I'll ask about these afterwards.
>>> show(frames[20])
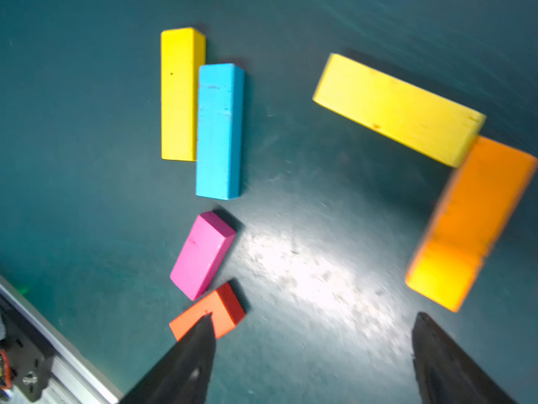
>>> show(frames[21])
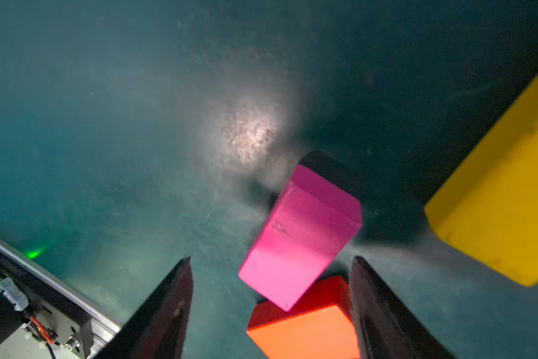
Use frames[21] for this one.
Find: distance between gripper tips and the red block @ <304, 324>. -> 1.4 in
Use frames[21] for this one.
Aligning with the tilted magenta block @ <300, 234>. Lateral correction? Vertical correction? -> right: 0.5 in / up: 0.7 in
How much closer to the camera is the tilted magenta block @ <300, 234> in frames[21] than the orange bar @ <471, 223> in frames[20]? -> 1.8 in
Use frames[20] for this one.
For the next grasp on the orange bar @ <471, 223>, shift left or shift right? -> right
